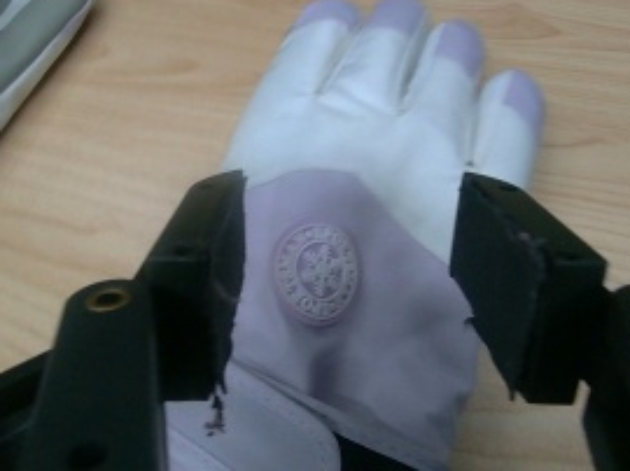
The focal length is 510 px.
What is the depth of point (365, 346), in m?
0.126
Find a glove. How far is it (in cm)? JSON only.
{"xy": [367, 127], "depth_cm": 17.1}
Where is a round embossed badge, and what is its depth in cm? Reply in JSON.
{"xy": [316, 264], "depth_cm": 13.3}
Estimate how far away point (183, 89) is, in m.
0.240
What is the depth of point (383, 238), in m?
0.147
